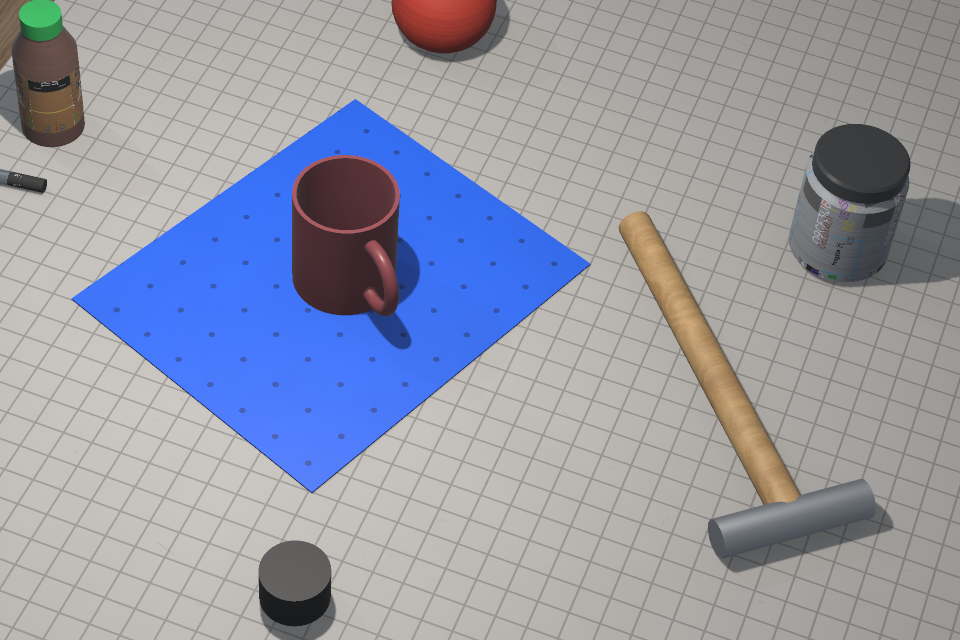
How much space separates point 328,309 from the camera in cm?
157.6

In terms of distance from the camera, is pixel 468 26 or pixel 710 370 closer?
pixel 710 370

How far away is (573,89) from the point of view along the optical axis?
1.744 meters

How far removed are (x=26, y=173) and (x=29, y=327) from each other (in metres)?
0.149

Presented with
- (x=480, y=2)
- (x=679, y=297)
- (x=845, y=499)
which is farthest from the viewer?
(x=480, y=2)

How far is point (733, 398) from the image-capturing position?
59.92 inches

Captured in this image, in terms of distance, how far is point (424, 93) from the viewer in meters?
1.731

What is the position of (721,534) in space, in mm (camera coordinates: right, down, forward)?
(157, 140, 1450)

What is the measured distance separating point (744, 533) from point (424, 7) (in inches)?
19.87

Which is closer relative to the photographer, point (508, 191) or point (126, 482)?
point (126, 482)

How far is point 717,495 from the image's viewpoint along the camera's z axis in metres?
1.500

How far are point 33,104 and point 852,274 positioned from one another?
612 mm

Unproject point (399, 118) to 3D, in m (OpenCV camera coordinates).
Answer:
(-0.062, -0.155, 1.711)

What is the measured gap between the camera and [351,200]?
1591 millimetres

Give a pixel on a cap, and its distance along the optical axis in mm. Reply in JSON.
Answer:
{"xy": [294, 583], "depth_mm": 1399}

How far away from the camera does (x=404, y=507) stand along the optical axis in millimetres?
1477

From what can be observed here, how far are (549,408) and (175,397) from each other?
0.257 m

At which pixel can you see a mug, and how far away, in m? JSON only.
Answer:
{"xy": [346, 256], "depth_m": 1.531}

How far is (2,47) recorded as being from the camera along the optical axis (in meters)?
2.670
